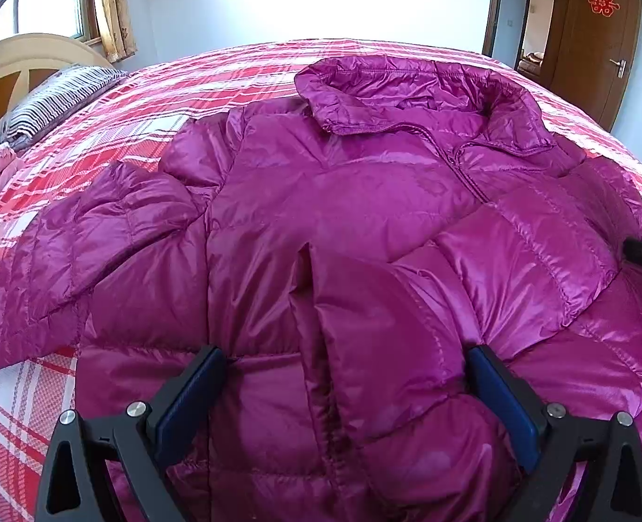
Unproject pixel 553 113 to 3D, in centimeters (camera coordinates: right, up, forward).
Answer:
(43.4, 28.7, 35.9)

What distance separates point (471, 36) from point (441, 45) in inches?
10.85

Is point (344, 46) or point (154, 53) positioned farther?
point (154, 53)

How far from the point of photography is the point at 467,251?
110 mm

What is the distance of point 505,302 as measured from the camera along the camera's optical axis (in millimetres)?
100

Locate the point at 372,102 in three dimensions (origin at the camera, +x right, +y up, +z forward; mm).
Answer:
(50, 163, 261)

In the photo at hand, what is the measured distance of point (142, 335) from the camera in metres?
0.099

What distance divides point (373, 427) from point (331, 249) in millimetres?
76

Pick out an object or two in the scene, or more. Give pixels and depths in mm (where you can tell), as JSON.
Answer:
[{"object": "headboard", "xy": [18, 59]}, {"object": "door", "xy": [596, 31]}, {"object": "bed", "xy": [121, 138], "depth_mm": 291}, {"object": "pillow", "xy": [56, 101]}, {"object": "puffer jacket", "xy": [341, 223], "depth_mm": 138}]

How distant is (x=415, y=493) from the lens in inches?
2.28

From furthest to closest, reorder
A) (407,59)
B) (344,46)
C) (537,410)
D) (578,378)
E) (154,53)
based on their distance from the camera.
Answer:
(154,53) → (344,46) → (407,59) → (578,378) → (537,410)

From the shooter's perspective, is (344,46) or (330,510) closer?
(330,510)

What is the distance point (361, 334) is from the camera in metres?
0.083

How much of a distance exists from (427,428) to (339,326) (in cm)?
4.2

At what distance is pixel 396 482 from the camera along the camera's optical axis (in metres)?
0.061

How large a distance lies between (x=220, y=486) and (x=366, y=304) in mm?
79

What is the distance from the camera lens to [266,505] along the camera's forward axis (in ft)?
0.209

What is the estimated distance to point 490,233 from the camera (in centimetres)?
11.5
